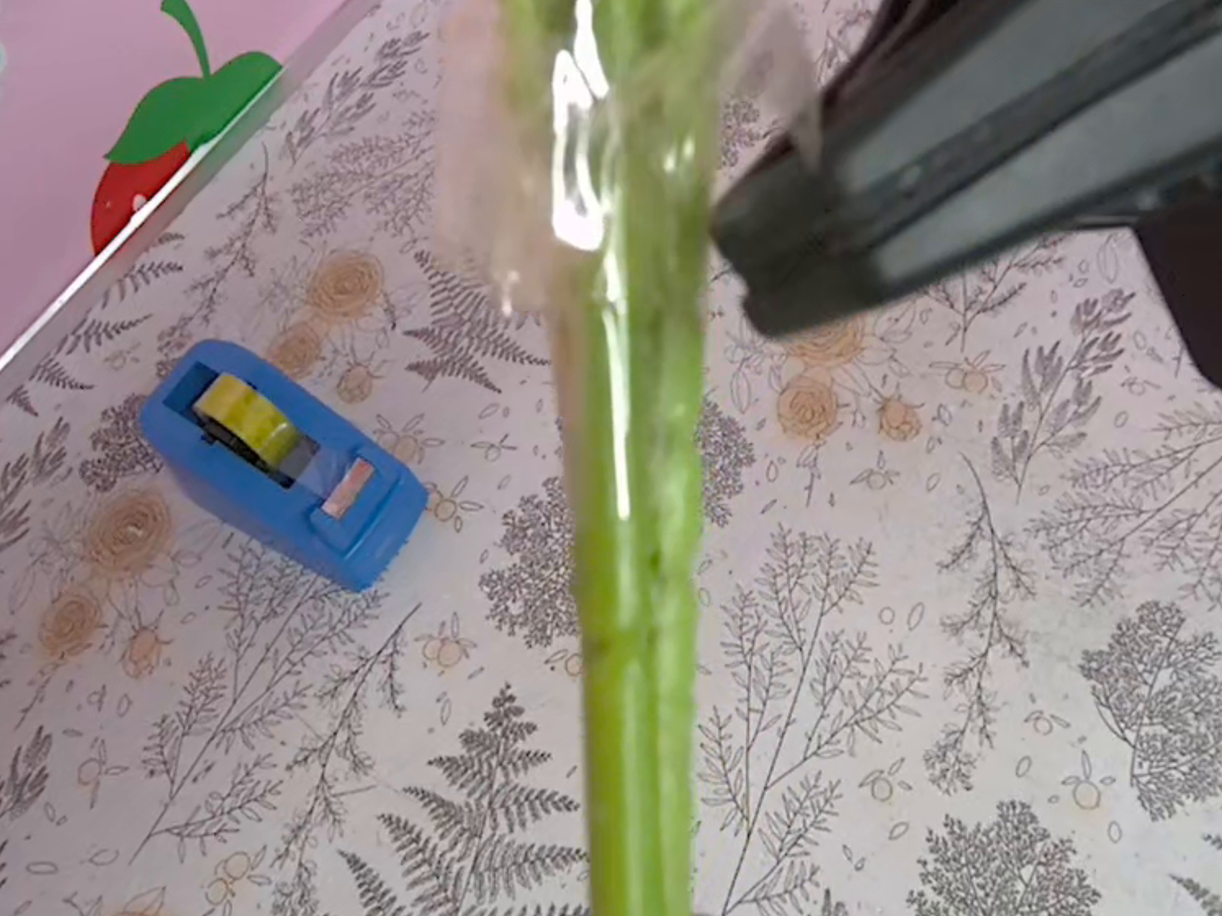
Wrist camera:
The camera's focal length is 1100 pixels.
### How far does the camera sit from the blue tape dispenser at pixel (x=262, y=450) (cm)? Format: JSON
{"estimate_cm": 44.7}

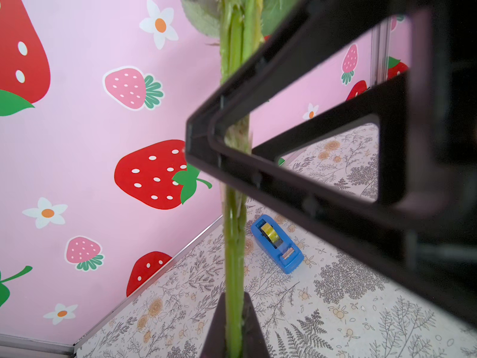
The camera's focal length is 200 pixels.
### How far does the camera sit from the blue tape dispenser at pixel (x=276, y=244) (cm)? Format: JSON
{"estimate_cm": 39.9}

